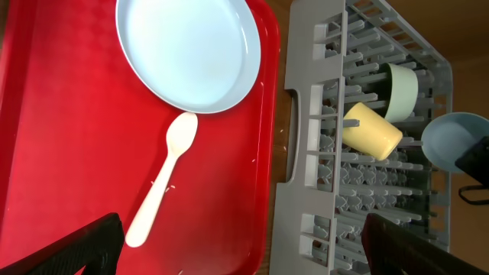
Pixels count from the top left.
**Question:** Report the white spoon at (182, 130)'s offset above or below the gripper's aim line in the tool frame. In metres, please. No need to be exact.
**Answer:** down: 0.05 metres

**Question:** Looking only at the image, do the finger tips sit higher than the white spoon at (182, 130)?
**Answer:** no

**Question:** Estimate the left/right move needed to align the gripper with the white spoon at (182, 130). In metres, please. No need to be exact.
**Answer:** left: 0.07 metres

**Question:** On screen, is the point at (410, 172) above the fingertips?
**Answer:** yes

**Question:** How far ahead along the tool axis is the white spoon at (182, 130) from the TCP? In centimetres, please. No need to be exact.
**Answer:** 19 centimetres

